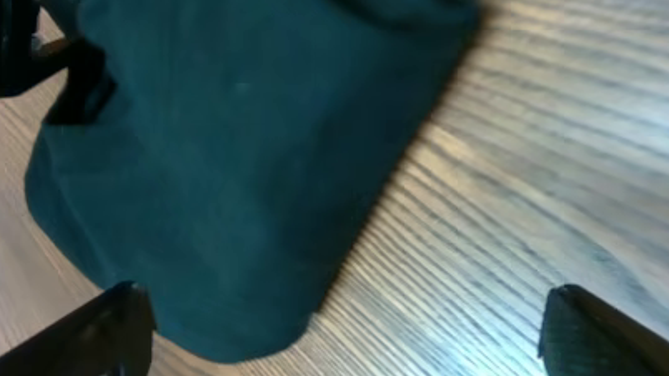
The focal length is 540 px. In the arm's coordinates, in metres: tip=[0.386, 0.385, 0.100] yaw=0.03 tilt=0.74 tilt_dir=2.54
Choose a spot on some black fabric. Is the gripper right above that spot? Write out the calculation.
Black fabric: at (275, 14)
Spot straight below the gripper: (535, 214)
Gap right in the image: about -0.080 m
Gap up in the image: about 0.068 m
Image right, in the arm's axes = (cos(yaw), sin(yaw)) = (cos(0.03), sin(0.03)) = (1.000, 0.030)
Image up, in the arm's axes = (-sin(yaw), cos(yaw)) = (-0.030, 1.000)
Move = gap right * image right + gap up * image up = -0.080 * (1.000, 0.030) + 0.068 * (-0.030, 1.000) = (-0.082, 0.066) m
Target = tip + move = (0.386, 0.385) + (-0.082, 0.066) = (0.304, 0.451) m
Length of the move = sqrt((-0.082)^2 + 0.066^2) = 0.105 m
Lined up (within 0.02 m)? 0.105 >= 0.02, so no
